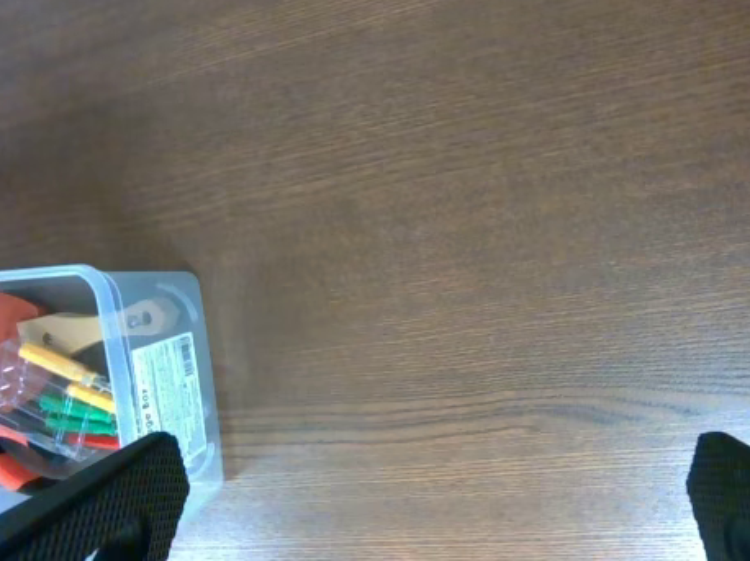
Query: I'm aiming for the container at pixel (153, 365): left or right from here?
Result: Should be left.
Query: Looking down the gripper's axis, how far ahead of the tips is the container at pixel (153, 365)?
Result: Roughly 18.6 centimetres.
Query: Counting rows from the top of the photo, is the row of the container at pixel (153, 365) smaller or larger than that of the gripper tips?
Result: The row number is smaller for the container at pixel (153, 365).
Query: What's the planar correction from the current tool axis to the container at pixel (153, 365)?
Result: Shift 16.5 centimetres to the left and 11.3 centimetres down.
